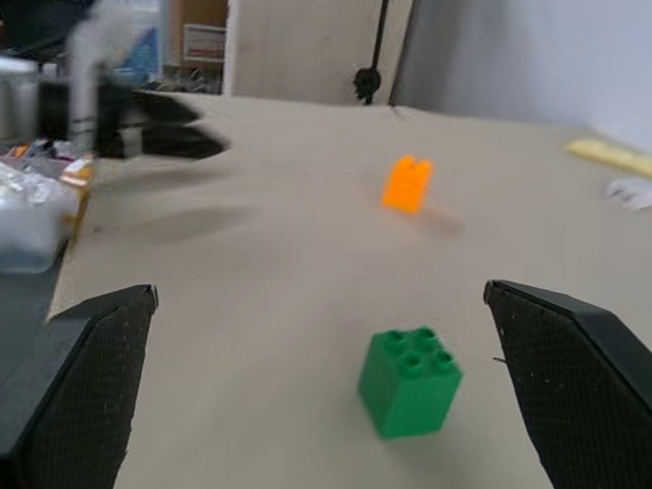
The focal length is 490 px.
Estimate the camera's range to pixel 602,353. 2.8 inches.
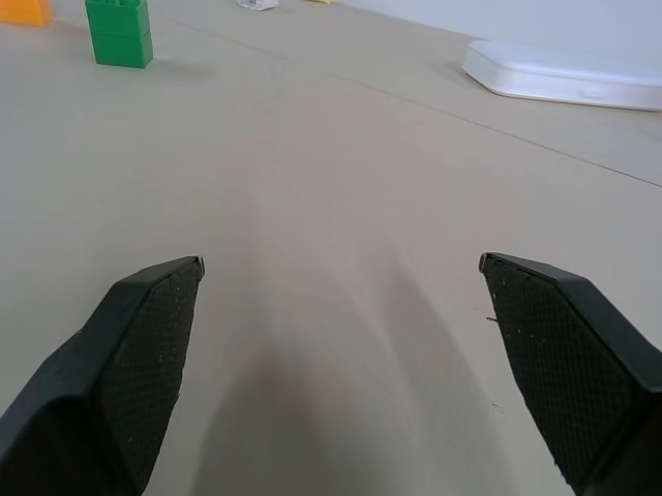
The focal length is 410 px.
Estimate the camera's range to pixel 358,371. 4.6 inches.
